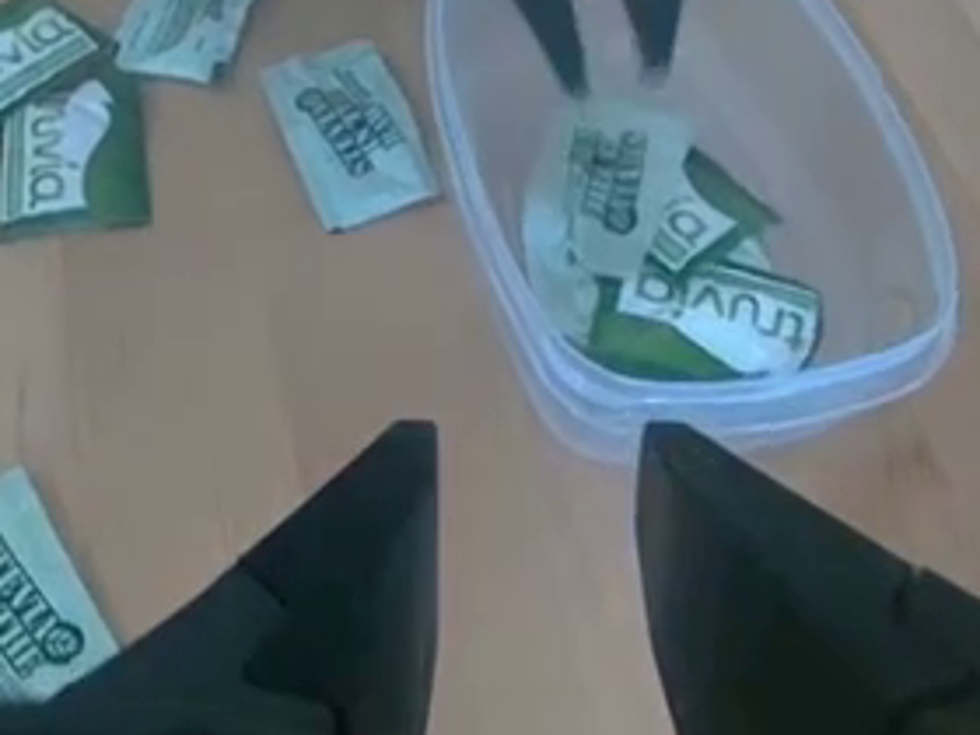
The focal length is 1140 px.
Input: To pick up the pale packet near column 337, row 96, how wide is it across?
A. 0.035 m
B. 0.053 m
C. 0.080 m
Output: A
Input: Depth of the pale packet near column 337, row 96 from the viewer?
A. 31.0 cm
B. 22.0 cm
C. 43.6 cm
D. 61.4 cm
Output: A
